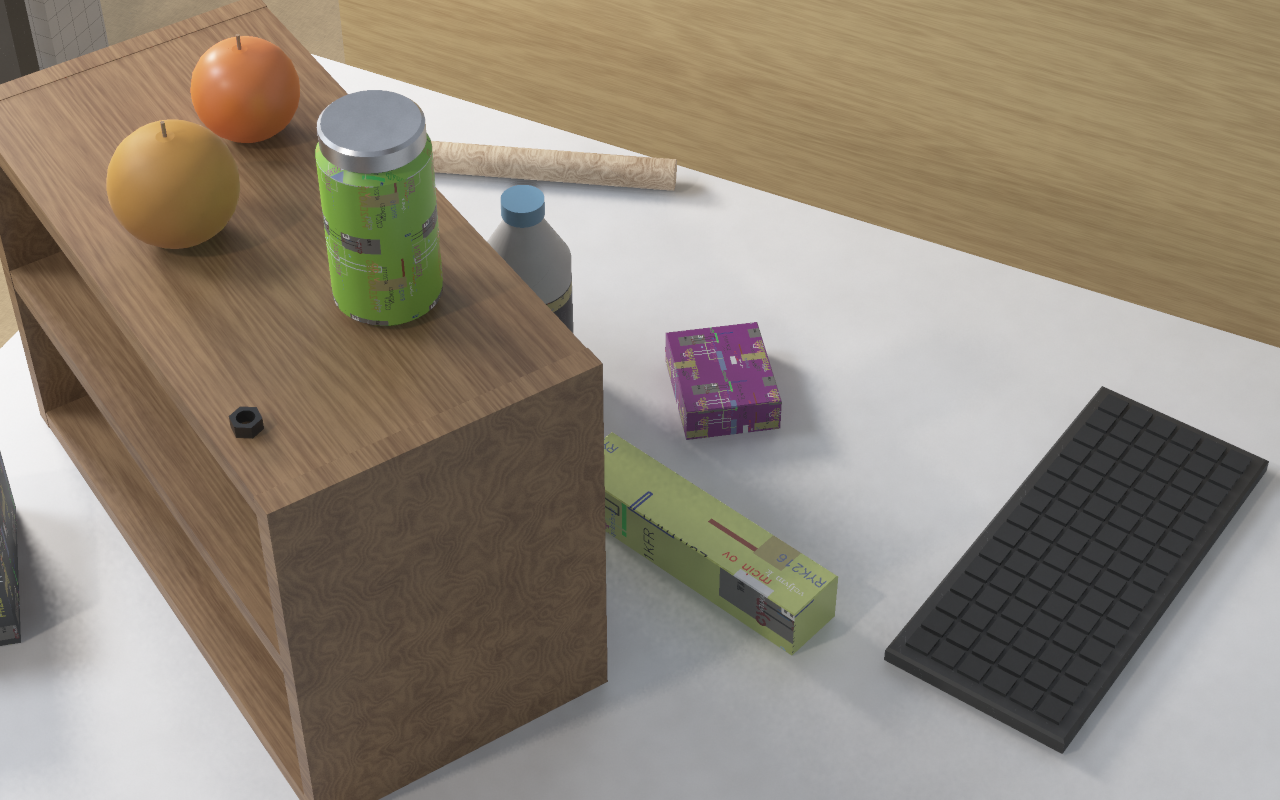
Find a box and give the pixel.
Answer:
(722, 381)

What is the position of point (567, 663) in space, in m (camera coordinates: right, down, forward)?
(-0.045, 0.165, 1.453)

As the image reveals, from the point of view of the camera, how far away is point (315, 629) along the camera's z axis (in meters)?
1.292

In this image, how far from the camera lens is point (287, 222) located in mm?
1382

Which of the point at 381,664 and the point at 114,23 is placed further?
the point at 114,23

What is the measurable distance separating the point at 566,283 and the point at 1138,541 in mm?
426

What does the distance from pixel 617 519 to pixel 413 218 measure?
0.367 meters

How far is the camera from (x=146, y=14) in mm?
3432

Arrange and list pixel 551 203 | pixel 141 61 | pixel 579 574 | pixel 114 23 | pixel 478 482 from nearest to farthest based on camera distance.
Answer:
pixel 478 482
pixel 579 574
pixel 141 61
pixel 551 203
pixel 114 23

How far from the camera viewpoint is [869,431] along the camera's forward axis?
5.426ft

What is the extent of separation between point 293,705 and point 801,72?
76.0 cm

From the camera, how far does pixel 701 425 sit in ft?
5.376

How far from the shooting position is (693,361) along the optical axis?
1664 millimetres

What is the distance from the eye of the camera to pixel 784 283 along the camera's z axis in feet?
5.798

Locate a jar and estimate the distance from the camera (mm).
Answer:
(379, 207), 1248 mm

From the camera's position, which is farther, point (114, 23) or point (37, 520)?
point (114, 23)

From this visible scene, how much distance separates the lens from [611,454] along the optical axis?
5.183 ft

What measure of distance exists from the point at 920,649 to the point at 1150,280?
0.487 meters

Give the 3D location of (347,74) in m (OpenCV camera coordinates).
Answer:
(-0.247, -0.275, 1.957)
